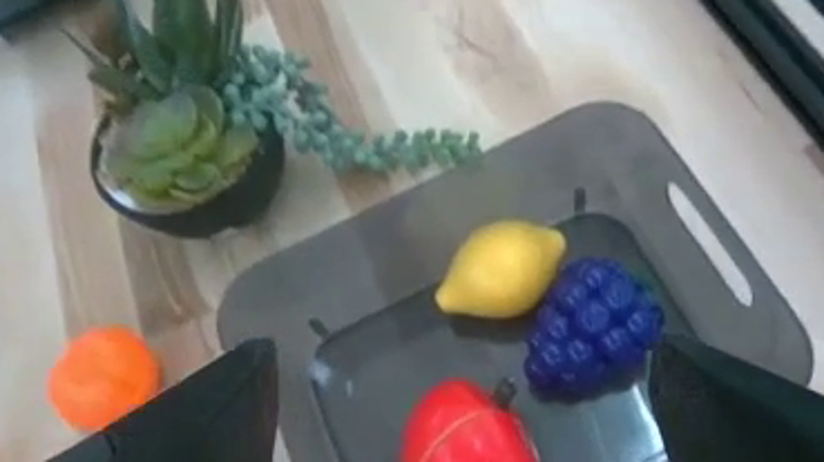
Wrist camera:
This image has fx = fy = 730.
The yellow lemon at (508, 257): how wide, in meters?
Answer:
The yellow lemon at (508, 257) is approximately 0.042 meters in width.
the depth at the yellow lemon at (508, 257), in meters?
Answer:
The yellow lemon at (508, 257) is at a depth of 0.321 meters.
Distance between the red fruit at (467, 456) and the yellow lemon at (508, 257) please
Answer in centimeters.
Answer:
Taking depth into account, the red fruit at (467, 456) and the yellow lemon at (508, 257) are 8.9 centimeters apart.
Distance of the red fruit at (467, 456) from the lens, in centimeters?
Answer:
In this image, the depth of the red fruit at (467, 456) is roughly 27.9 centimeters.
